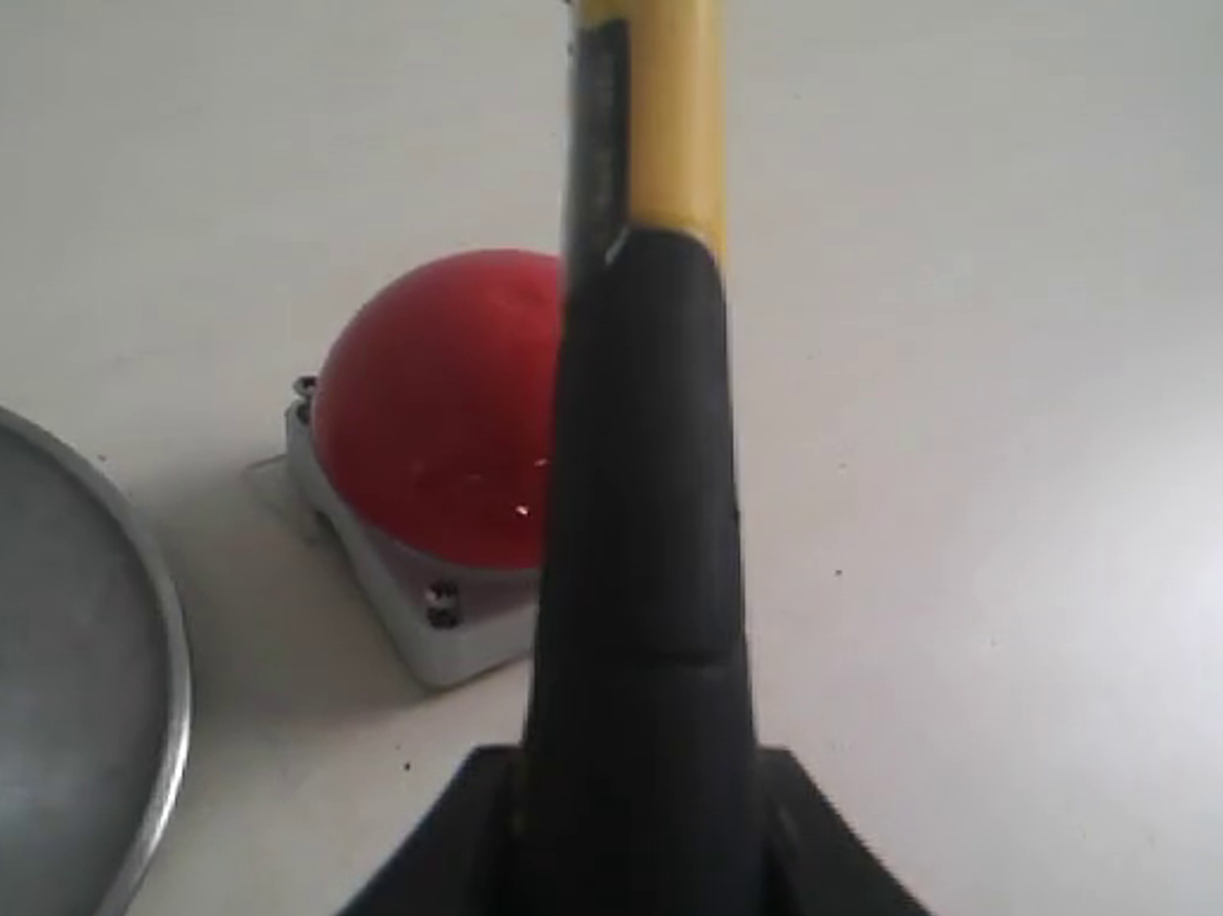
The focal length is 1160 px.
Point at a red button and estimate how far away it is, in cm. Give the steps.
Pixel: (436, 410)
Edge pixels: (401, 654), (432, 262)
Size in the image = √((432 - 401)² + (654 - 262)²) = 393 px
Actual size ≈ 9.1 cm
Distance from the camera = focal length · actual size / size in the image = 1160 · 9.1 / 393 = 26.9 cm
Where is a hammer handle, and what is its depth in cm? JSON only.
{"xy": [644, 453], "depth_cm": 9.4}
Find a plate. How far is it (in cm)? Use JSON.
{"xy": [17, 687], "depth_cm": 25.1}
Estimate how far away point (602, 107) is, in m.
0.110
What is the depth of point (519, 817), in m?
0.093
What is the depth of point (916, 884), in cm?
26.8
